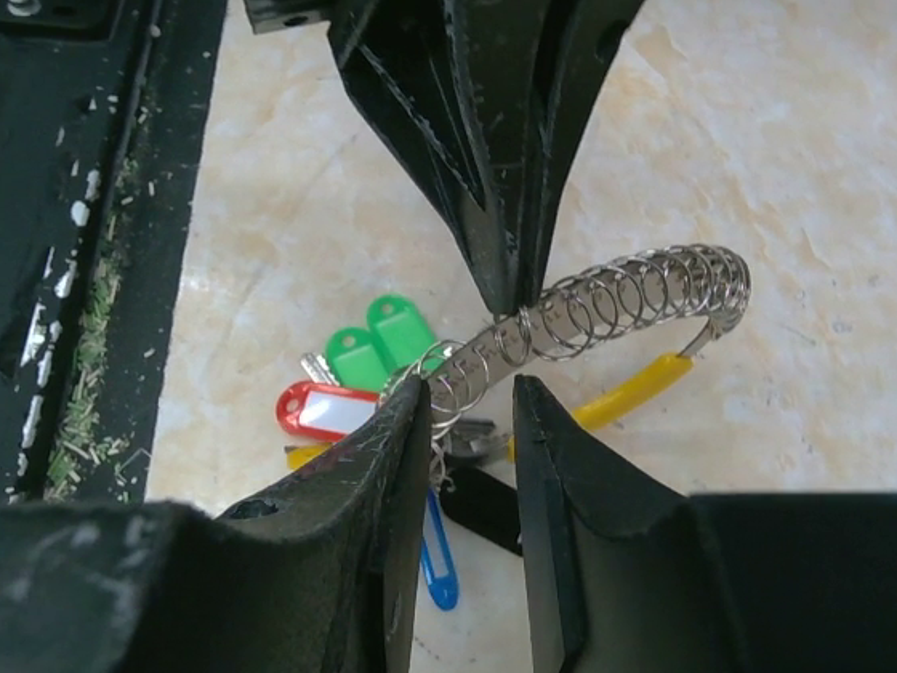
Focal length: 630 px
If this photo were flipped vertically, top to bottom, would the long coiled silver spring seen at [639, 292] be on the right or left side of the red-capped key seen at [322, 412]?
Right.
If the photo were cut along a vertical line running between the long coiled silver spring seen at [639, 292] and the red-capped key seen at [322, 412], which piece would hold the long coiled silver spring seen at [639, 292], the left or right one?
Right.
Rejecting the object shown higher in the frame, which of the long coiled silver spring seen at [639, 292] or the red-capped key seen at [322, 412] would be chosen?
The red-capped key.
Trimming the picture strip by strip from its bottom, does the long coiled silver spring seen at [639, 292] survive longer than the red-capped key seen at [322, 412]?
Yes.
